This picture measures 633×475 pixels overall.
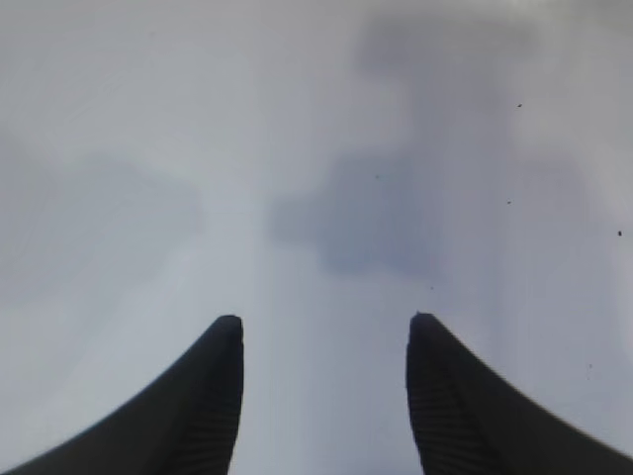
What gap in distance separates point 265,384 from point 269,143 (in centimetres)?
12.5

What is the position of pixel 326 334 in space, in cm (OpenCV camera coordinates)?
(0.5, 6.0, 25.5)

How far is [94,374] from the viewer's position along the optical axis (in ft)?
0.78

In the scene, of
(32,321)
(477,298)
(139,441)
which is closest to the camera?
(139,441)

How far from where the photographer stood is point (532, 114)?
0.925 feet

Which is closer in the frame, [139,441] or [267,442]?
[139,441]

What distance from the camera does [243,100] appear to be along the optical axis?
0.26m

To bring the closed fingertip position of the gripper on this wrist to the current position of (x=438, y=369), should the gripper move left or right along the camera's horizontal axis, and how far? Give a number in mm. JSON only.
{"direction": "right", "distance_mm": 21}

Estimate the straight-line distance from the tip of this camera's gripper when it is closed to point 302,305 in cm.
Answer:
13.5

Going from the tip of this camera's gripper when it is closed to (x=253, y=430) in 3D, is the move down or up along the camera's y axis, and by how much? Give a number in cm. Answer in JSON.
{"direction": "down", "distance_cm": 7.4}

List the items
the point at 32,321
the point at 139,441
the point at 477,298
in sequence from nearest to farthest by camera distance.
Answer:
1. the point at 139,441
2. the point at 32,321
3. the point at 477,298

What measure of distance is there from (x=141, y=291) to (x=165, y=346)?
0.03 meters

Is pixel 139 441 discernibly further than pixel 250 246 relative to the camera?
No

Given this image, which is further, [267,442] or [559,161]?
[559,161]

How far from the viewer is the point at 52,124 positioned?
24.4cm

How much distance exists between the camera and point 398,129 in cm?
27.0

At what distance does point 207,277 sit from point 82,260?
6.0 cm

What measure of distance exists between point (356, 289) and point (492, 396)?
0.18 meters

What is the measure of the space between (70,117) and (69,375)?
12.7 cm

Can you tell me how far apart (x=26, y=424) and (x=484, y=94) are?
0.953 feet

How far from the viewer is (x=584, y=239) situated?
28.1cm

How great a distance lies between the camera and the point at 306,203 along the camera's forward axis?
0.850ft

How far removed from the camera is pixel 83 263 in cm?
24.1

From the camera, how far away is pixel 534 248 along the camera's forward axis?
0.28 m

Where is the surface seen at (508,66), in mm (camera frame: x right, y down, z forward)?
(111, -89, 282)

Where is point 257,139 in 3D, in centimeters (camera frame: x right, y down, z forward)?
(-3.1, -4.4, 25.8)

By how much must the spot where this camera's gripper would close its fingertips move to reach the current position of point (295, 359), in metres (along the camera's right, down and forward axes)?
(-0.013, 0.040, 0.131)
